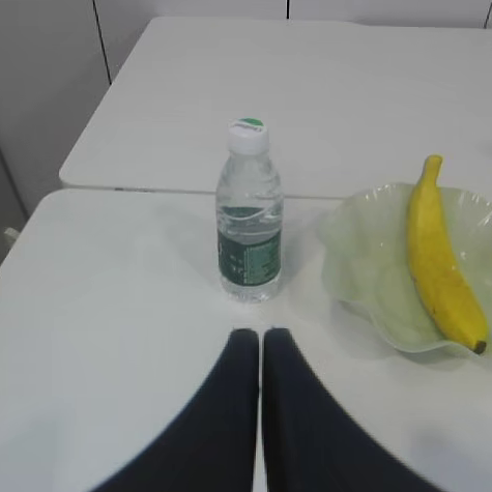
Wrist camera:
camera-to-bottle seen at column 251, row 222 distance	41.2 centimeters.
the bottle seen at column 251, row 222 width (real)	5.5 centimeters.
